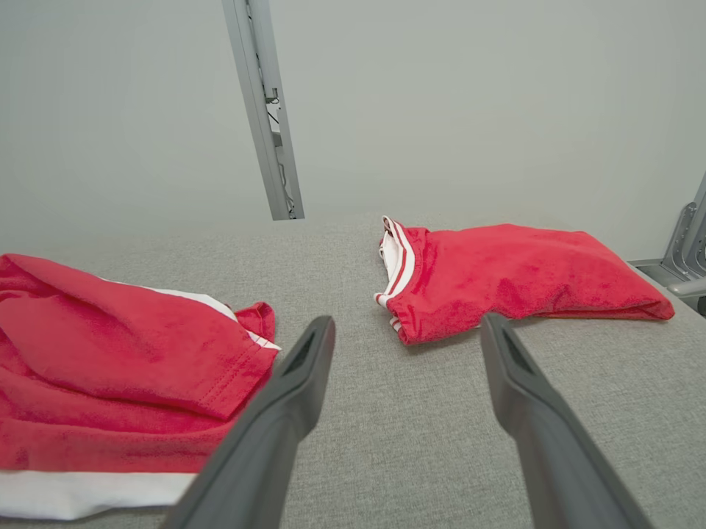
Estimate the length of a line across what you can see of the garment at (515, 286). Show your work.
Actual size ≈ 22.2 cm
Edge pixels: (388, 279), (664, 296)
Apparent size = √((664 - 388)² + (296 - 279)²) = 277 px
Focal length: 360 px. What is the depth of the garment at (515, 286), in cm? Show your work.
Depth = focal length × actual size / apparent size = 360 × 22.2 / 277 = 28.9 cm
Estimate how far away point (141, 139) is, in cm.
66.3
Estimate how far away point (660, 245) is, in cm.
98.5
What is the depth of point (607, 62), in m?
0.720
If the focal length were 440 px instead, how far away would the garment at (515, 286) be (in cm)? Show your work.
Depth = focal length × actual size / apparent size = 440 × 22.2 / 277 = 35.3 cm
